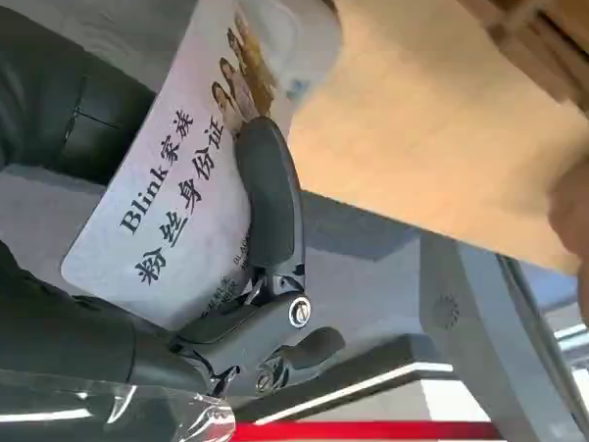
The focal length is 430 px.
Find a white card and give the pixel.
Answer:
(190, 198)

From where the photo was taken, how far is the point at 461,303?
1.15 meters

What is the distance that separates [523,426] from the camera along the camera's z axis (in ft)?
3.18

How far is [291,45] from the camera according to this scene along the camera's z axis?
0.490ft

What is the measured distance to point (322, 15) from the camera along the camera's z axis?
14.7cm

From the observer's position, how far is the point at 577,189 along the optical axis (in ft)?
0.99

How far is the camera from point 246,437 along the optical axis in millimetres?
755

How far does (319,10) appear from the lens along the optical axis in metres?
0.15

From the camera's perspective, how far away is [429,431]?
987 mm

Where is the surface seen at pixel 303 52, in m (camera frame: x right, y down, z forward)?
(0.003, -0.061, 0.153)

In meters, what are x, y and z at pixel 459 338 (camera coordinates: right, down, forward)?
(0.436, 0.313, 1.143)
